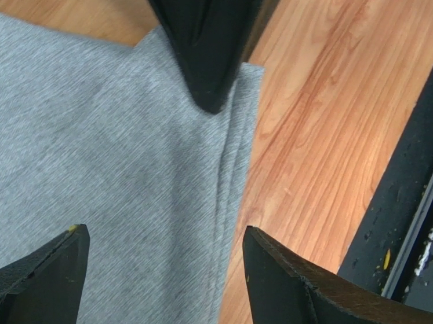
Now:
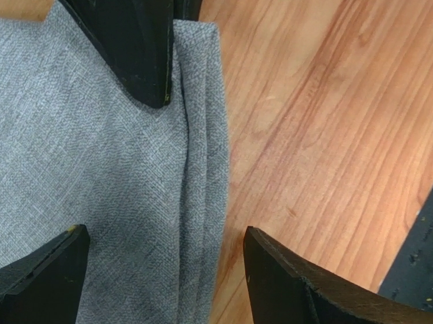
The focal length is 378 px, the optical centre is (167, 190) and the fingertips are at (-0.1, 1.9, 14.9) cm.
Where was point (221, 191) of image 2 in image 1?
[243, 175]
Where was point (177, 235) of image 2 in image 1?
[209, 207]
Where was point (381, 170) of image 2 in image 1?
[347, 168]
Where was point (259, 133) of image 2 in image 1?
[265, 135]
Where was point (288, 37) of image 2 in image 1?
[285, 72]
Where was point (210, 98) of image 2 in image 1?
[249, 111]
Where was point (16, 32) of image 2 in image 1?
[101, 46]
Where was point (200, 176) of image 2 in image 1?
[232, 162]
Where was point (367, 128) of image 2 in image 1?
[337, 138]
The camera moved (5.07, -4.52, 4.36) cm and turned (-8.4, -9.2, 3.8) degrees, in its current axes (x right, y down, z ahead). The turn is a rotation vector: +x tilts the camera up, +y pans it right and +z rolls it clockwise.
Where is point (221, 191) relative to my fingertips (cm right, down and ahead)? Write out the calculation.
Same point in image 1: (243, 175)
Lens distortion: small
With the camera's turn undone = (243, 175) rotated by (8.4, 9.2, -3.8) degrees = (308, 109)
Shift in x = 308 - 221 = 87 px
Pixels from centre = 308 - 167 = 141 px
Depth = (focal length × move right - pixels from centre × move ahead) / shift = (378 × 5.07 - 141 × 4.36) / 87 = (1916.46 - 614.76) / 87 = 1301.7 / 87 = 15.0 cm
Right of the camera = (x - centre x) × depth / focal length = (221 - 167) × 15.0 / 378 = 2.1 cm
Down from the camera = (y - centre y) × depth / focal length = (191 - 190) × 15.0 / 378 = 0.0 cm
From the fingertips = (right, down, depth) - fingertips = (2.1, 0.0, 15.0) - (-0.1, 1.9, 14.9) = (2.2, -1.9, 0.1) cm
Would closing now pinch that exact spot? maybe
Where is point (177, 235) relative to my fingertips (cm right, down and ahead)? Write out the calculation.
Same point in image 1: (209, 207)
Lens distortion: small
With the camera's turn undone = (209, 207) rotated by (8.4, 9.2, -3.8) degrees = (272, 146)
Shift in x = 272 - 177 = 95 px
Pixels from centre = 272 - 167 = 105 px
Depth = (focal length × move right - pixels from centre × move ahead) / shift = (378 × 5.07 - 105 × 4.36) / 95 = (1916.46 - 457.8) / 95 = 1458.66 / 95 = 15.4 cm
Right of the camera = (x - centre x) × depth / focal length = (177 - 167) × 15.4 / 378 = 0.4 cm
Down from the camera = (y - centre y) × depth / focal length = (235 - 190) × 15.4 / 378 = 1.8 cm
From the fingertips = (right, down, depth) - fingertips = (0.4, 1.8, 15.4) - (-0.1, 1.9, 14.9) = (0.5, -0.1, 0.5) cm
Would closing now pinch that exact spot? yes
